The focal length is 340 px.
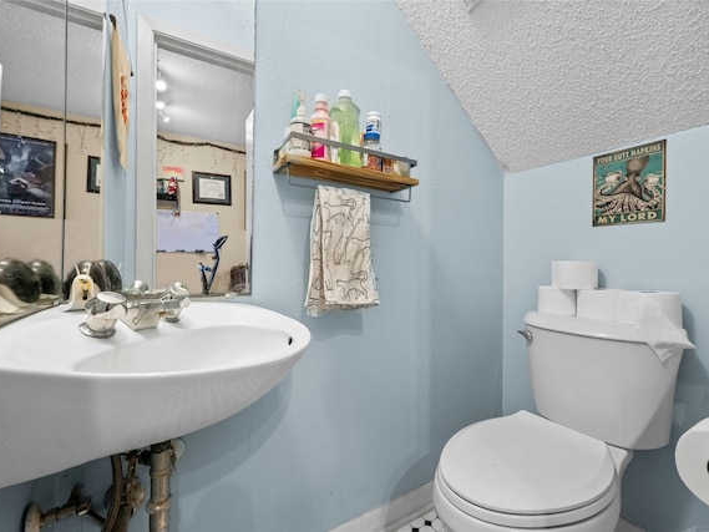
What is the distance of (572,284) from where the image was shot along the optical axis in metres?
1.12

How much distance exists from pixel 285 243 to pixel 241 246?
0.42 feet

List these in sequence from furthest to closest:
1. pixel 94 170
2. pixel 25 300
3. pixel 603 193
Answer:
pixel 603 193 → pixel 94 170 → pixel 25 300

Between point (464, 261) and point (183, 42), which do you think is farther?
point (464, 261)

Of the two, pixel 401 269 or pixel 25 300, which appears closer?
pixel 25 300

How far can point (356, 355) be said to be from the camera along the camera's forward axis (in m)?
1.15

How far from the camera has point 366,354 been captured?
117cm

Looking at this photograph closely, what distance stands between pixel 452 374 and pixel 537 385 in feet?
1.05

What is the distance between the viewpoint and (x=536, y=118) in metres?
1.23

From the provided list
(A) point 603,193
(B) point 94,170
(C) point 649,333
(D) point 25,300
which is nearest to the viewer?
(D) point 25,300

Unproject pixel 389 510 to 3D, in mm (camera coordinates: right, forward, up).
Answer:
(128, 1203, -869)

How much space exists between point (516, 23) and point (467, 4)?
0.17m

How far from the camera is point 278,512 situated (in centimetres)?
102

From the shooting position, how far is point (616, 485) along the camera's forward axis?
30.9 inches

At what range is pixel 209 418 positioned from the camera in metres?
0.54

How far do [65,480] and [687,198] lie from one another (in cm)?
178

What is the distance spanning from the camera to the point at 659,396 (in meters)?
0.91

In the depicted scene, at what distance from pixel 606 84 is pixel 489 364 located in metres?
1.11

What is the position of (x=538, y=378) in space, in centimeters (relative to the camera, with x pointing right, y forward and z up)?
(63, 112, -38)

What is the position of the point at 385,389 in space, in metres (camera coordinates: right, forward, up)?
(0.11, 1.21, -0.44)

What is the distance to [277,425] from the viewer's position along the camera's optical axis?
1.01m

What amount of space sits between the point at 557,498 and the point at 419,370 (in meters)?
0.61

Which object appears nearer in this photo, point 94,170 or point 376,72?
point 94,170
